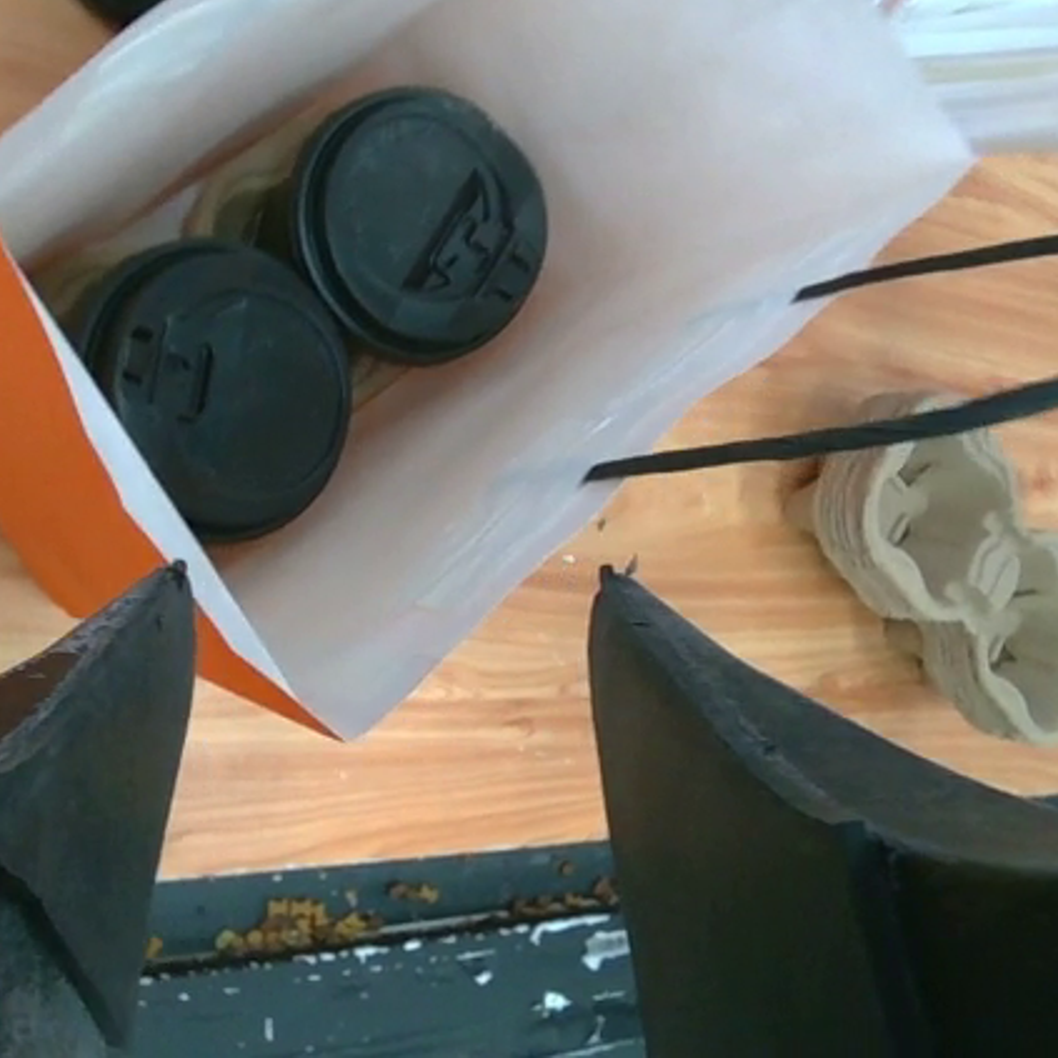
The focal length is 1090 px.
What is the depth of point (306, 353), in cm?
32.2
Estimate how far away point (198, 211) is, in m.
0.41
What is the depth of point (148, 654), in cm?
11.8
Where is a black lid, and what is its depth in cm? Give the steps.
Position in the image: (416, 196)
Opposite edges: (323, 128), (512, 317)
Span in pixels = sqrt((512 - 323)^2 + (317 - 128)^2) = 267 px
True span ≈ 8.5 cm
Depth = focal length * true span / span in pixels = 1090 * 8.5 / 267 = 34.7 cm
